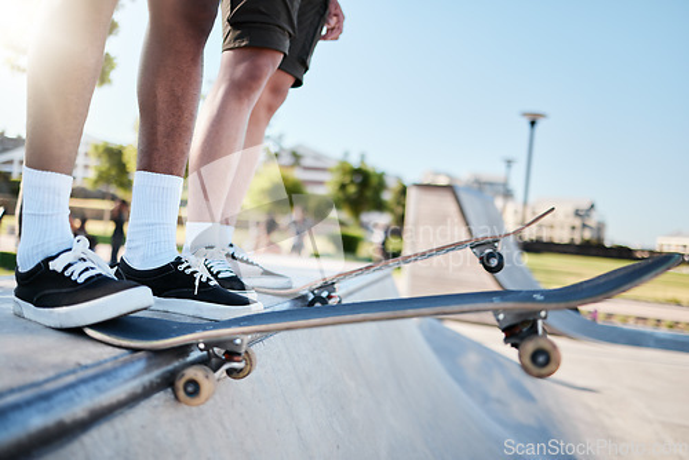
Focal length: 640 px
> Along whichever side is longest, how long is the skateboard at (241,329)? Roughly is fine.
726 mm
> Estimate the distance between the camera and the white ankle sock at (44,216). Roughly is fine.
944 mm
